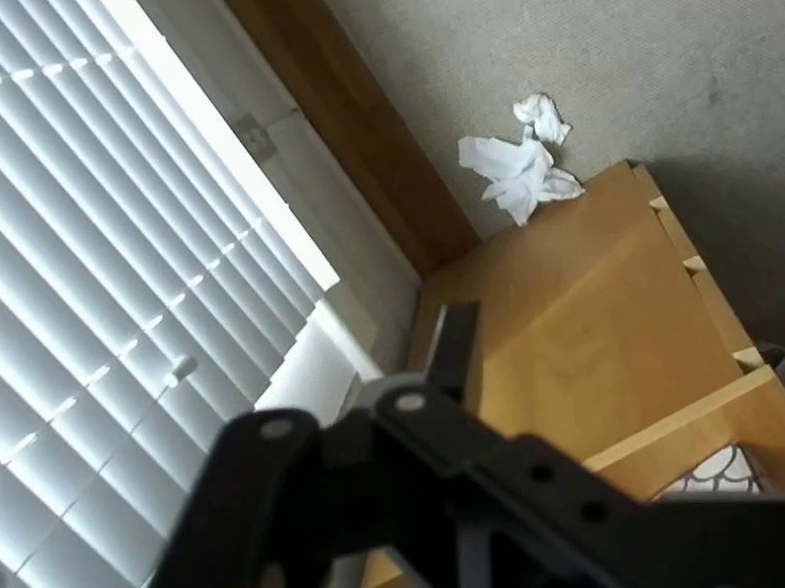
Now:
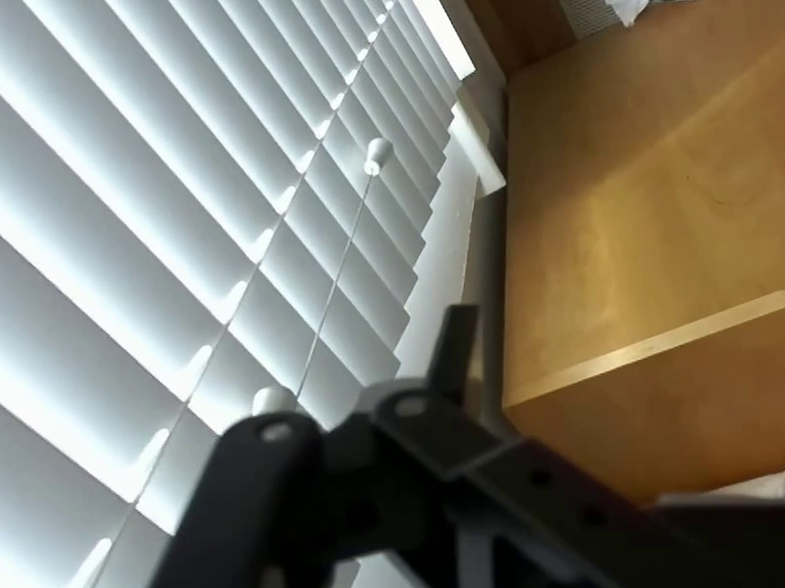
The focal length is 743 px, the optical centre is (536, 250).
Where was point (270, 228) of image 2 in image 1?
[34, 432]
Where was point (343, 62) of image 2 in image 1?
[168, 288]
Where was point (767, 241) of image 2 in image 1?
[594, 409]
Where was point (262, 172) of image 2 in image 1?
[37, 386]
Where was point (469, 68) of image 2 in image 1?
[334, 279]
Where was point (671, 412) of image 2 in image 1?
hidden
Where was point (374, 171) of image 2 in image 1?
[179, 377]
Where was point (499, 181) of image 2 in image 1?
[377, 375]
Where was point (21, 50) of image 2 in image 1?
out of view
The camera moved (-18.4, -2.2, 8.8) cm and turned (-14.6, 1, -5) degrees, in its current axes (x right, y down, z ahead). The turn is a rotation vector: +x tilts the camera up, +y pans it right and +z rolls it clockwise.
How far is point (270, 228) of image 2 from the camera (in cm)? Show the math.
Match in image 1: (34, 432)
Lens distortion: small
Without the rotation = (34, 432) rotated by (14.6, -1, 5) degrees = (20, 196)
Shift in x = 20 − 270 = -250 px
Pixels from centre = 20 − 536 = -516 px
Depth = (focal length × move right − pixels from centre × move ahead) / shift = (743 × (-18.4) − (-516) × 8.8) / (-250) = (-13671.2 − (-4540.8)) / (-250) = -9130.4 / (-250) = 36.5 cm
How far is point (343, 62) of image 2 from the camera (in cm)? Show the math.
Match in image 1: (168, 288)
Lens distortion: small
Without the rotation = (168, 288) rotated by (14.6, -1, 5) degrees = (148, 62)
Shift in x = 148 − 343 = -195 px
Pixels from centre = 148 − 536 = -388 px
Depth = (focal length × move right − pixels from centre × move ahead) / shift = (743 × (-18.4) − (-388) × 8.8) / (-195) = (-13671.2 − (-3414.4)) / (-195) = -10256.8 / (-195) = 52.6 cm
